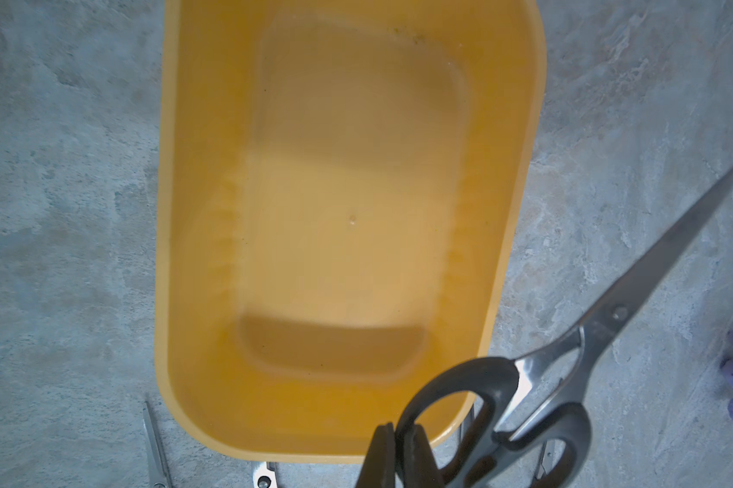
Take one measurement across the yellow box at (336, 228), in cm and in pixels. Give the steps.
Physical size: about 16.1 cm
Opposite edges: (158, 223), (513, 233)
Apparent size = sqrt((513 - 158)^2 + (233 - 223)^2) = 355 px
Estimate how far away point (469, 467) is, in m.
0.094
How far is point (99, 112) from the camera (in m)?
0.161
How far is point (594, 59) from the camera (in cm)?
20.1
